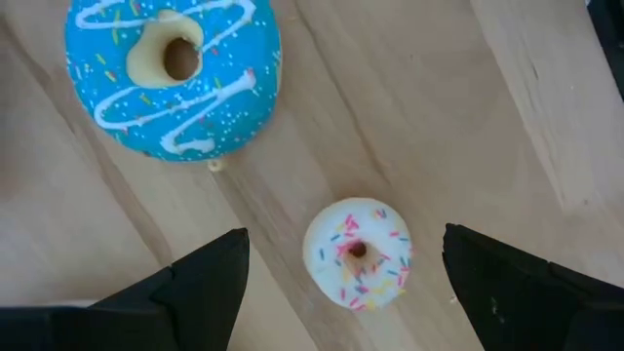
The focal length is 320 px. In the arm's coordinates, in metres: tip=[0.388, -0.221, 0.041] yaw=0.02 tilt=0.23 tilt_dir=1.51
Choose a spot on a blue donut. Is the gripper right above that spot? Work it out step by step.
Blue donut: at (191, 121)
Going straight down, the gripper lands at: (336, 214)
Error right in the image ≈ -0.056 m
Error up in the image ≈ 0.039 m
Image right, in the arm's axes = (cos(yaw), sin(yaw)) = (cos(0.02), sin(0.02)) = (1.000, 0.020)
Image up, in the arm's axes = (-sin(yaw), cos(yaw)) = (-0.020, 1.000)
Move = error right × image right + error up × image up = -0.056 × (1.000, 0.020) + 0.039 × (-0.020, 1.000) = (-0.057, 0.038) m
New position = tip + move = (0.388, -0.221) + (-0.057, 0.038) = (0.331, -0.183) m
Length of the move = √((-0.057)² + 0.038²) = 0.069 m
Lined up (within 0.02 m)? 0.069 ≥ 0.02, so no
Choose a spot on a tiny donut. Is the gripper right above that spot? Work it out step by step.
Tiny donut: at (356, 242)
Going straight down, the gripper lands at: (336, 214)
Error right in the image ≈ 0.010 m
Error up in the image ≈ -0.014 m
Image right, in the arm's axes = (cos(yaw), sin(yaw)) = (cos(0.02), sin(0.02)) = (1.000, 0.020)
Image up, in the arm's axes = (-sin(yaw), cos(yaw)) = (-0.020, 1.000)
Move = error right × image right + error up × image up = 0.010 × (1.000, 0.020) + (-0.014) × (-0.020, 1.000) = (0.010, -0.014) m
New position = tip + move = (0.388, -0.221) + (0.010, -0.014) = (0.398, -0.235) m
Length of the move = √(0.010² + (-0.014)²) = 0.017 m
Lined up (within 0.02 m)? 0.017 < 0.02, so yes
